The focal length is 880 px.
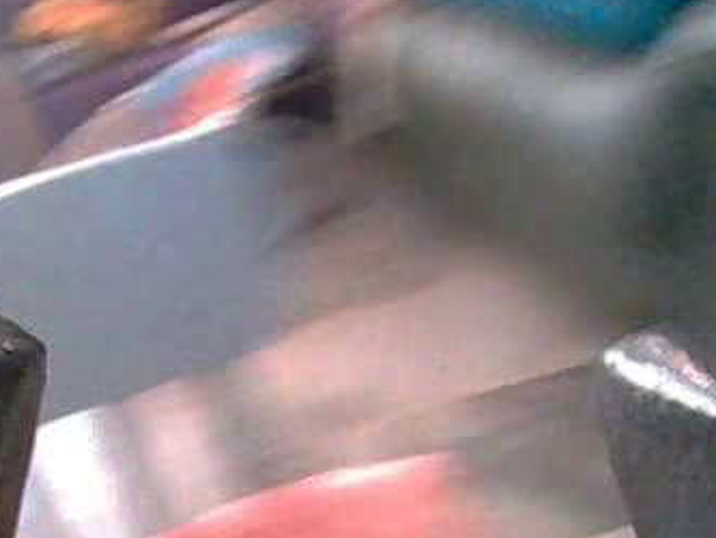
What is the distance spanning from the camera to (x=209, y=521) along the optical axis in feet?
2.441

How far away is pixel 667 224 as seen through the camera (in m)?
1.087

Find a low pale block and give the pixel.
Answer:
(69, 265)

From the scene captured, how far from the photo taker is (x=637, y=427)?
0.312 feet

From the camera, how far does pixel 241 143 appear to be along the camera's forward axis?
2.475 feet

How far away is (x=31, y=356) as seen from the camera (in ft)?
0.299

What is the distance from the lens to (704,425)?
0.081 m

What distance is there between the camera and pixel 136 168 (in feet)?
2.349

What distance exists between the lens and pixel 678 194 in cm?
104.6

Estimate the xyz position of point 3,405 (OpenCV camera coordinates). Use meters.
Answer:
(-0.035, 0.013, 0.082)
